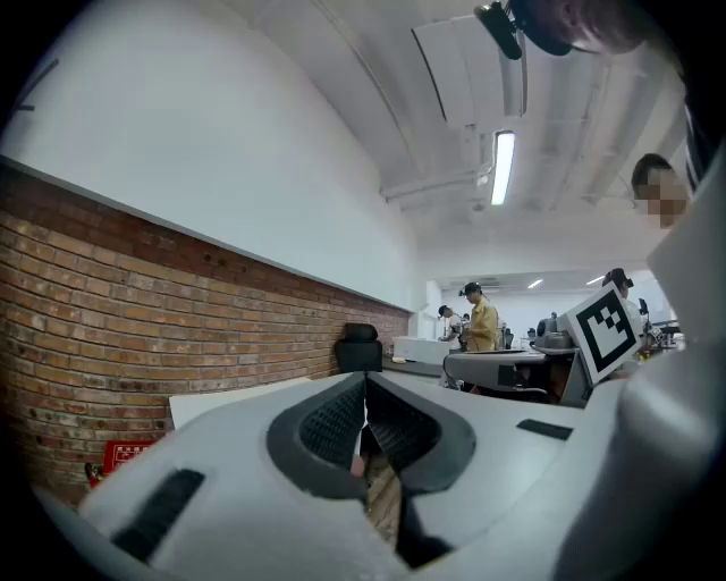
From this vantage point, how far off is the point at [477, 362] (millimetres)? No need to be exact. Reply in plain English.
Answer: The estimated depth of the point at [477, 362] from the camera is 124mm.
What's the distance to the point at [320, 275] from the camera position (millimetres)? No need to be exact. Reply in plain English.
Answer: The camera sees the point at [320, 275] at a depth of 1109mm.
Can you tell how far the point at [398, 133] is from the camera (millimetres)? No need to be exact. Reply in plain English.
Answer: The picture puts the point at [398, 133] at a depth of 1589mm.
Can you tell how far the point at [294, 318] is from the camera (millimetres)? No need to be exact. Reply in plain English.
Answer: The picture puts the point at [294, 318] at a depth of 1076mm.
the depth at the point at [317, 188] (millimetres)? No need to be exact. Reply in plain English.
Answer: The point at [317, 188] is at a depth of 1077mm.
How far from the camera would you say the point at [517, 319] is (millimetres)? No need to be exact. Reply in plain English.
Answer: The range from the camera to the point at [517, 319] is 4323mm.
